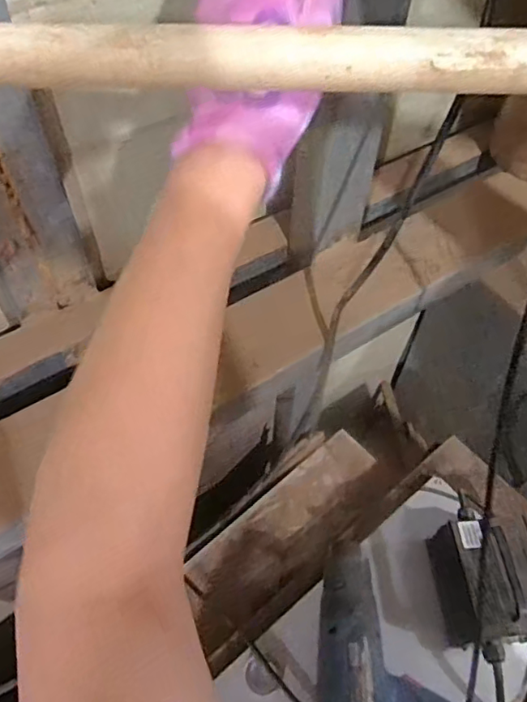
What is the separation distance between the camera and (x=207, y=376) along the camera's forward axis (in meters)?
0.273

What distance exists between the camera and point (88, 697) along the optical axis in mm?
211

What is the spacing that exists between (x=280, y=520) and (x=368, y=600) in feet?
0.706

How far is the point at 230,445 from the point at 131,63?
0.589 meters

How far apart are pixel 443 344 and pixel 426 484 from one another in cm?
27.2

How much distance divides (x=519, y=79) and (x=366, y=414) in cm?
96.7

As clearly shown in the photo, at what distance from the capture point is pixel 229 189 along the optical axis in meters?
0.265

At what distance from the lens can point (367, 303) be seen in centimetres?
53.0

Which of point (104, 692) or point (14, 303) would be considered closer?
point (104, 692)

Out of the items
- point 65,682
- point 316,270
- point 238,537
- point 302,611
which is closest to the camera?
point 65,682

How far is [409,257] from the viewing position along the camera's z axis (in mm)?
537

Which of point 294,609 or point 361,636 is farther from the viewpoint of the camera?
point 294,609

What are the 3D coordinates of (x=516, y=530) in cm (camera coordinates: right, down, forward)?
(29.0, 20.6, 65.0)

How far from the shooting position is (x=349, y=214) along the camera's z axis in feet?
1.665

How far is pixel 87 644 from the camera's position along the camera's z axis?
0.721 ft

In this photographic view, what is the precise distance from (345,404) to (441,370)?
235 mm

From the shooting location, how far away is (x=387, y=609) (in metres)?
0.661

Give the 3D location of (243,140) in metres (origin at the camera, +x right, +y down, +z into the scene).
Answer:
(-0.009, -0.094, 0.261)

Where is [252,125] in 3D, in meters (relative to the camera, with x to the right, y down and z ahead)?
(-0.005, -0.101, 0.261)

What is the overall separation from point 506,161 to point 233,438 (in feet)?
1.483

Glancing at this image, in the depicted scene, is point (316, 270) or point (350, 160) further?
point (316, 270)

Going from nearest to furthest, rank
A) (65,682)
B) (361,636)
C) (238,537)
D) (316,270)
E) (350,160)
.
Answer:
(65,682), (350,160), (316,270), (361,636), (238,537)

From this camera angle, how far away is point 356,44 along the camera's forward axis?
0.193m
